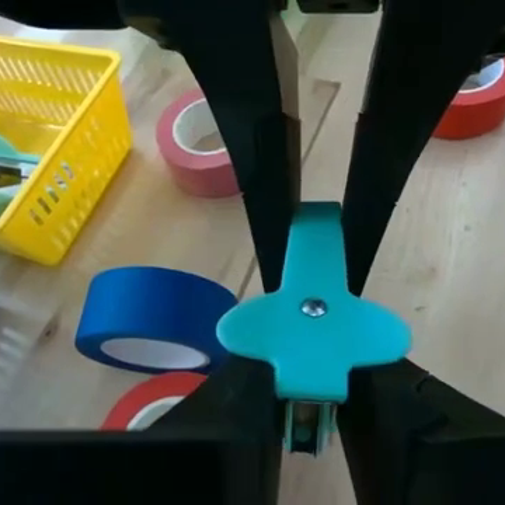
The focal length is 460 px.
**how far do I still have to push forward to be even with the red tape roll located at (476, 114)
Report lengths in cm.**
Approximately 14.1 cm.

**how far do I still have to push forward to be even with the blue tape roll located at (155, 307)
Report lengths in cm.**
Approximately 4.3 cm.

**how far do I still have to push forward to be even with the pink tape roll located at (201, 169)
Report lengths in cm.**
Approximately 13.1 cm.

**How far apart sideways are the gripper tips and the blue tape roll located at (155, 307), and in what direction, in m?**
0.048 m to the left.

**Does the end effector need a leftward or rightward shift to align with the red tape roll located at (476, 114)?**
Pretty sure it's right.

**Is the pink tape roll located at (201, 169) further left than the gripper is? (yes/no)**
Yes

